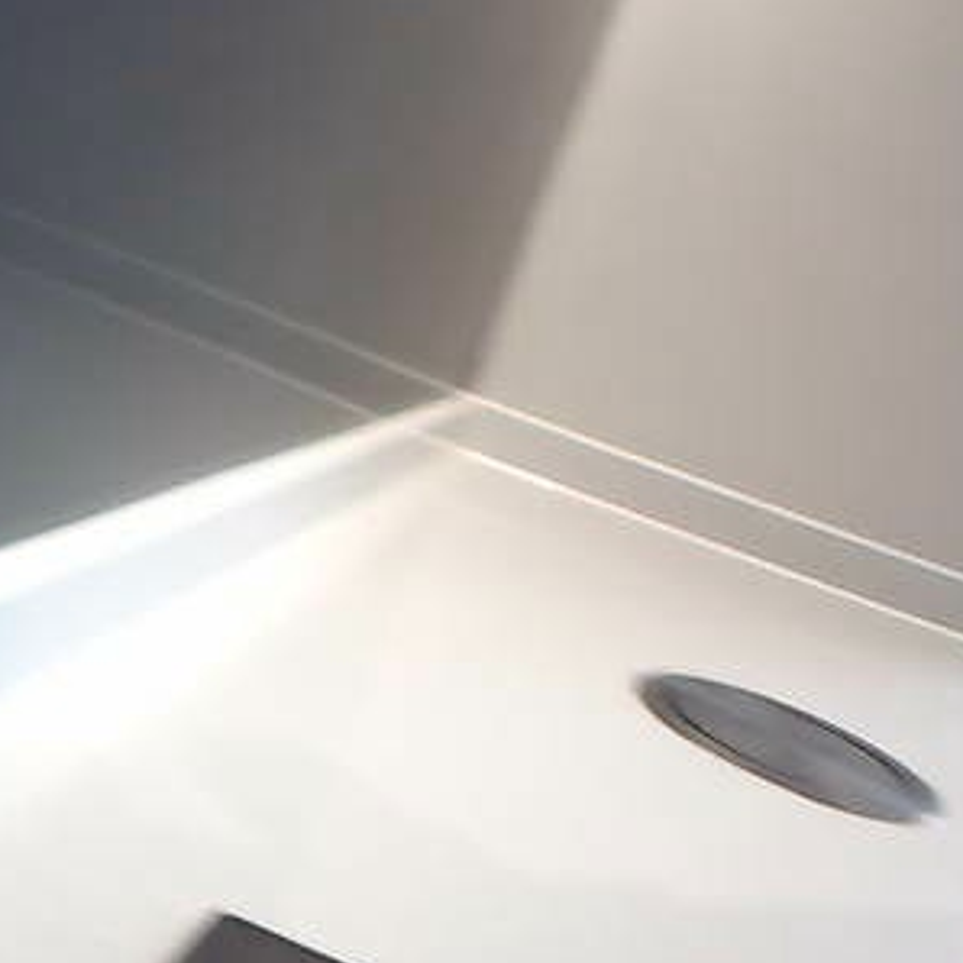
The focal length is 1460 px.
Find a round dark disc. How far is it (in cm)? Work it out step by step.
Pixel: (790, 748)
Edge pixels: (645, 676), (926, 816)
Size in the image = √((926 − 645)² + (816 − 676)²) = 314 px
Physical size ≈ 15.8 cm
Depth = focal length × physical size / size in the image = 1460 × 15.8 / 314 = 73.5 cm
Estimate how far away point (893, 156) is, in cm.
118.0
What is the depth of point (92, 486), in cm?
54.7
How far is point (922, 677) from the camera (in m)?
1.04
